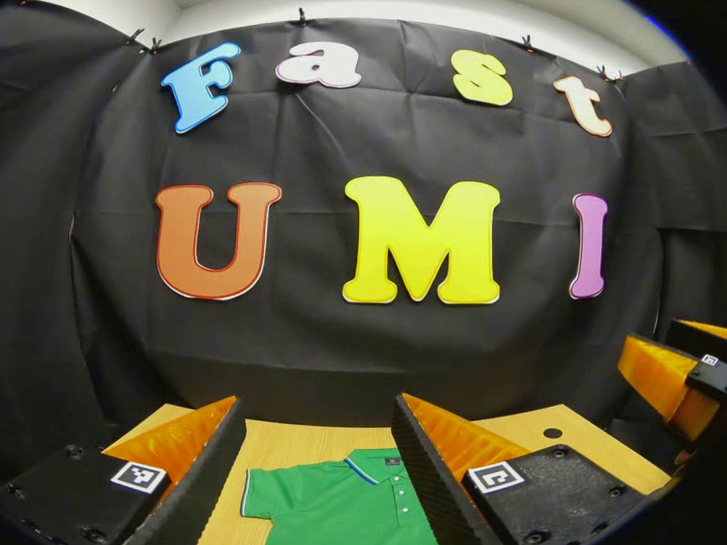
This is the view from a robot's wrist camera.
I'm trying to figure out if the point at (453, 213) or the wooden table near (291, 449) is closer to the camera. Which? wooden table near (291, 449)
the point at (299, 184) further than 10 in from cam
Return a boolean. true
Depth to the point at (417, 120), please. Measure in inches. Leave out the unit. 26.5
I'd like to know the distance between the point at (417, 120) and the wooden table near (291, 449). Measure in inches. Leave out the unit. 35.3
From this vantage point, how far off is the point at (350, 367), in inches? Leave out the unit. 24.6
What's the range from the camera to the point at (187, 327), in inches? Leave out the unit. 23.3
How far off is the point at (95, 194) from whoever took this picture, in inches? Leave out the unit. 20.7
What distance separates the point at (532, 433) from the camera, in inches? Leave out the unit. 22.3
